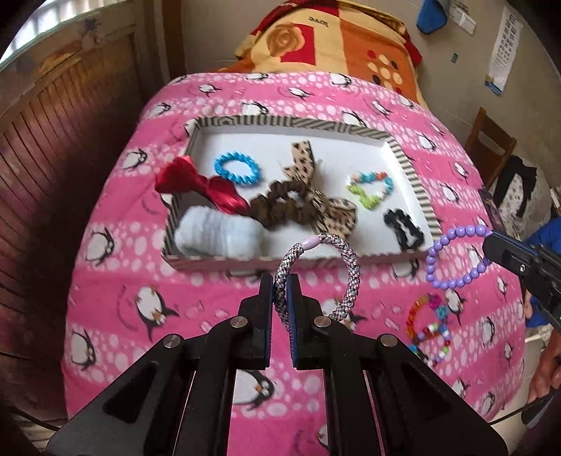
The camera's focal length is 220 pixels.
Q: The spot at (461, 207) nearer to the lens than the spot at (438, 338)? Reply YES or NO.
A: NO
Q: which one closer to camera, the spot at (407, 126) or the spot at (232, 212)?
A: Out of the spot at (407, 126) and the spot at (232, 212), closest to the camera is the spot at (232, 212).
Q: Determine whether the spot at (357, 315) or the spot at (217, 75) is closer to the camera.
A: Of the spot at (357, 315) and the spot at (217, 75), the camera is closer to the spot at (357, 315).
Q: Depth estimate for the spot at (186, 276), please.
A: The spot at (186, 276) is at a depth of 20.7 centimetres.
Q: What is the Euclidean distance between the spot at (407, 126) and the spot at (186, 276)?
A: From the spot at (407, 126) to the spot at (186, 276) it is 52.2 centimetres.
